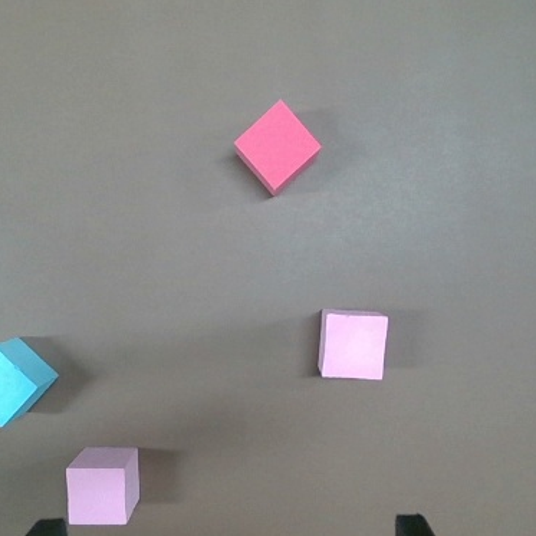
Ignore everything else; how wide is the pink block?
about 74 mm

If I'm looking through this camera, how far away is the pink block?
about 554 mm

